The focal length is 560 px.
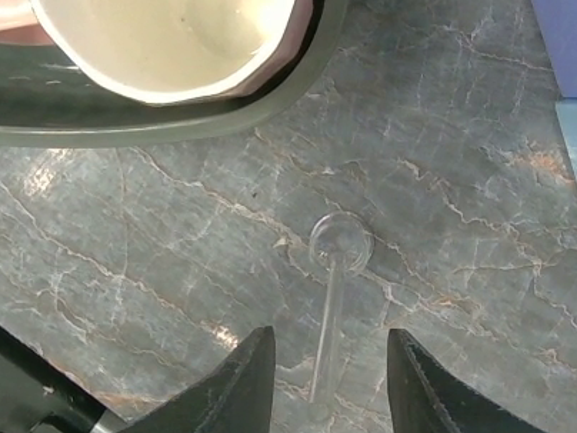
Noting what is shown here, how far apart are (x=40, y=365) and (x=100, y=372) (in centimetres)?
3.7

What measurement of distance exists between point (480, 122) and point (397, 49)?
5.5cm

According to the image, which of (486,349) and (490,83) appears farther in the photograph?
(486,349)

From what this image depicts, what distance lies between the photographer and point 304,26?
21.3cm

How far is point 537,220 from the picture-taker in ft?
0.931

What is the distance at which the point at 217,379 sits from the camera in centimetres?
10.5

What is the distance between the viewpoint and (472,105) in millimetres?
277

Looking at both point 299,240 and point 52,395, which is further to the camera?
point 52,395

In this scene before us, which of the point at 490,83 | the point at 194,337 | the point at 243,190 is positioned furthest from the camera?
the point at 194,337

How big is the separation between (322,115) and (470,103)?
7.4cm

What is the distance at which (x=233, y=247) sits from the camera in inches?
12.10

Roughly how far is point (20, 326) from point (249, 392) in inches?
10.90

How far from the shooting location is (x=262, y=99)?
8.94 inches

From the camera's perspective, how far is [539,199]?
0.924 ft

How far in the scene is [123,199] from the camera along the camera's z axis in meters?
0.309

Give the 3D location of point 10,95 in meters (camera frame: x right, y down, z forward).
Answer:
(-0.136, -0.059, 0.291)

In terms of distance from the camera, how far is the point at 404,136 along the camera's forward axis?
0.284 meters

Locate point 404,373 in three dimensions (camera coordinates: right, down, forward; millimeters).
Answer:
(24, 32, 111)

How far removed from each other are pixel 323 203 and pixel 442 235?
0.065 metres

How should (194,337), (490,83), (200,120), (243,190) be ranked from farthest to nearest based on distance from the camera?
(194,337), (243,190), (490,83), (200,120)

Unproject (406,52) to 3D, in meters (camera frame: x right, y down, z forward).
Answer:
(0.058, -0.080, 0.276)
